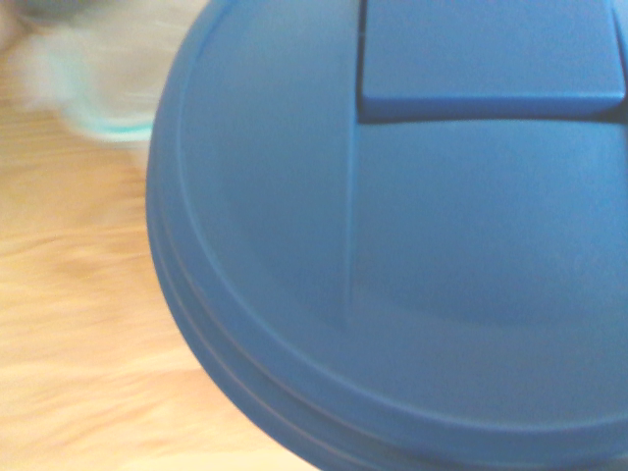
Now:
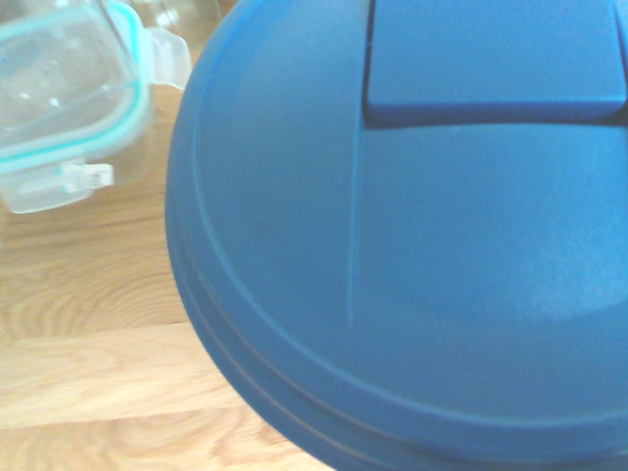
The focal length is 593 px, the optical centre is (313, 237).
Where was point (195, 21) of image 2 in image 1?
out of view
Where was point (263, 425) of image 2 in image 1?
hidden
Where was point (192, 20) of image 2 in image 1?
out of view
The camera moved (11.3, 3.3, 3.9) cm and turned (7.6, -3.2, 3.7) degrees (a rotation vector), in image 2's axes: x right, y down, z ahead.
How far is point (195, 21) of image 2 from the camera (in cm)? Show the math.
In image 1: out of view, so can't triangulate
Depth ≈ 46.2 cm
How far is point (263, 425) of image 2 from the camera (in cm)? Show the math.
In image 1: hidden, so can't triangulate
Depth ≈ 31.5 cm
